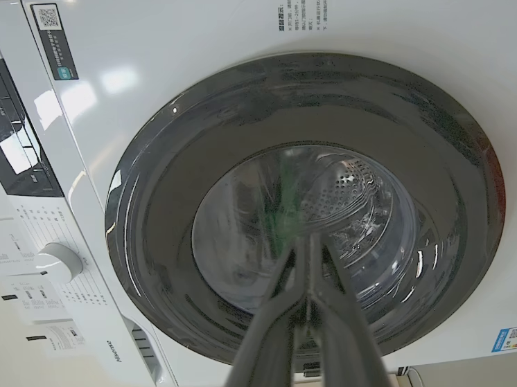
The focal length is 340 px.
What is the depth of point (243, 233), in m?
0.45
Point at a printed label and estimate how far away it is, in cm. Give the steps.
Pixel: (303, 16)
Endpoints: (276, 12), (328, 11)
Span in the image = sqrt((328 - 276)**2 + (12 - 11)**2) = 52 px
Actual span ~ 4.7 cm
Depth = focal length * actual span / span in the image = 340 * 4.7 / 52 = 30.7 cm
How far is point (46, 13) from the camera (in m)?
0.30
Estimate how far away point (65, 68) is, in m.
0.33
